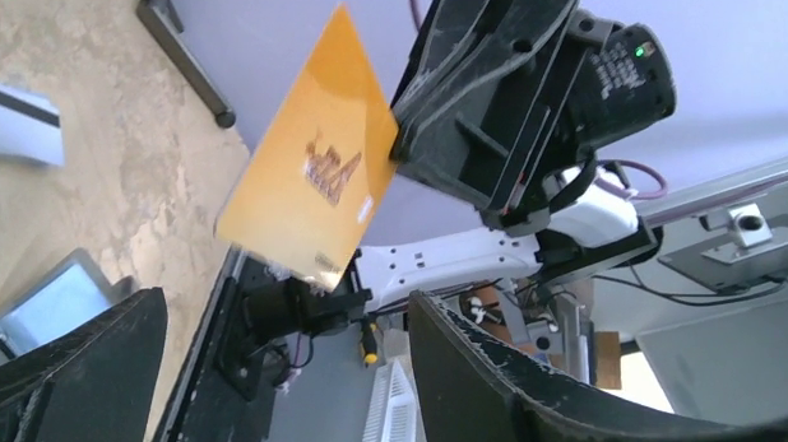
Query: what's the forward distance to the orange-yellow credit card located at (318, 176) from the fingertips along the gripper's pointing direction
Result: 12 millimeters.
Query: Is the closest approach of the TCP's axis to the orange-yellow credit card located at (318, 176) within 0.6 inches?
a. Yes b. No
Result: b. No
